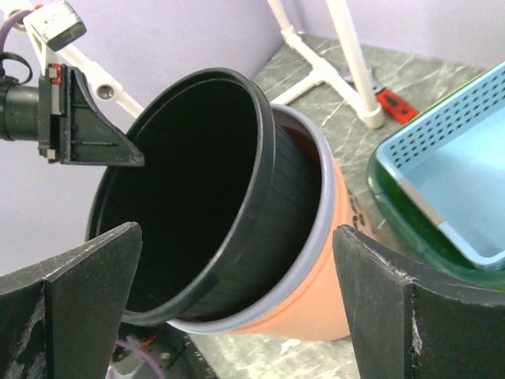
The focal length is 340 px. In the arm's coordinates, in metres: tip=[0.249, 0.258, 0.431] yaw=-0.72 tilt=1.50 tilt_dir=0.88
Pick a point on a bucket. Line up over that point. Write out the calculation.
Bucket: at (177, 181)
Going straight down, the gripper lands at: (392, 363)
Gap right in the picture ≈ -0.174 m
Gap up in the picture ≈ 0.183 m
Picture right, in the arm's axes = (cos(yaw), sin(yaw)) = (cos(-0.72), sin(-0.72)) = (0.752, -0.659)
Picture up, in the arm's axes = (-sin(yaw), cos(yaw)) = (0.659, 0.752)
Move = gap right × picture right + gap up × picture up = -0.174 × (0.752, -0.659) + 0.183 × (0.659, 0.752) = (-0.010, 0.252) m
New position = tip + move = (0.249, 0.258) + (-0.010, 0.252) = (0.239, 0.510) m
Distance to move = √((-0.010)² + 0.252²) = 0.252 m
Lined up already (within 0.02 m)? 0.252 ≥ 0.02, so no
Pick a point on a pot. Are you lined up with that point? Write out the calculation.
Pot: at (320, 308)
Going straight down, the gripper lands at: (392, 363)
Gap right in the picture ≈ -0.030 m
Gap up in the picture ≈ 0.025 m
Picture right, in the arm's axes = (cos(yaw), sin(yaw)) = (cos(-0.72), sin(-0.72)) = (0.752, -0.659)
Picture up, in the arm's axes = (-sin(yaw), cos(yaw)) = (0.659, 0.752)
Move = gap right × picture right + gap up × picture up = -0.030 × (0.752, -0.659) + 0.025 × (0.659, 0.752) = (-0.006, 0.039) m
New position = tip + move = (0.249, 0.258) + (-0.006, 0.039) = (0.243, 0.297) m
Distance to move = √((-0.006)² + 0.039²) = 0.039 m
Lined up (within 0.02 m)? 0.039 ≥ 0.02, so no
